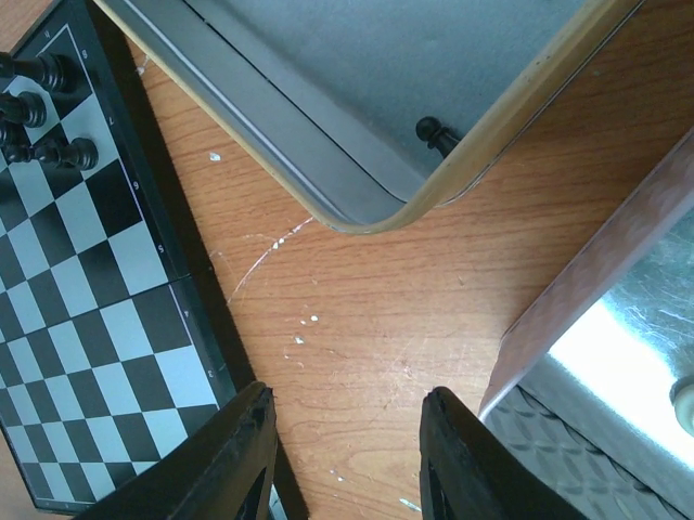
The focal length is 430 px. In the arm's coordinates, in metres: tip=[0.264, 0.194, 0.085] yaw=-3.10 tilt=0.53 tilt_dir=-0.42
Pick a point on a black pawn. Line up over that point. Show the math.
Black pawn: pixel (439, 138)
Where the gripper would land: (446, 299)
Offset right in the picture ≈ -0.001 m
Offset up in the picture ≈ 0.058 m
Picture right, in the arm's axes = (cos(yaw), sin(yaw)) = (cos(-3.10), sin(-3.10)) = (-0.999, -0.042)
Picture up, in the arm's axes = (-sin(yaw), cos(yaw)) = (0.042, -0.999)
Move = offset right · picture right + offset up · picture up = -0.001 · (-0.999, -0.042) + 0.058 · (0.042, -0.999) = (0.003, -0.058) m
New position = tip + move = (0.264, 0.194) + (0.003, -0.058) = (0.267, 0.136) m
Length of the move = √(0.003² + (-0.058)²) = 0.058 m
Already lined up (within 0.02 m)? 0.058 ≥ 0.02, so no
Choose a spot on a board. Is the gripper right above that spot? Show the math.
Board: pixel (116, 322)
Where the gripper would land: (446, 299)
Offset right in the picture ≈ -0.176 m
Offset up in the picture ≈ -0.035 m
Picture right, in the arm's axes = (cos(yaw), sin(yaw)) = (cos(-3.10), sin(-3.10)) = (-0.999, -0.042)
Picture up, in the arm's axes = (-sin(yaw), cos(yaw)) = (0.042, -0.999)
Move = offset right · picture right + offset up · picture up = -0.176 · (-0.999, -0.042) + (-0.035) · (0.042, -0.999) = (0.174, 0.042) m
New position = tip + move = (0.264, 0.194) + (0.174, 0.042) = (0.438, 0.236) m
Length of the move = √(0.174² + 0.042²) = 0.179 m
Lined up (within 0.02 m)? 0.179 ≥ 0.02, so no
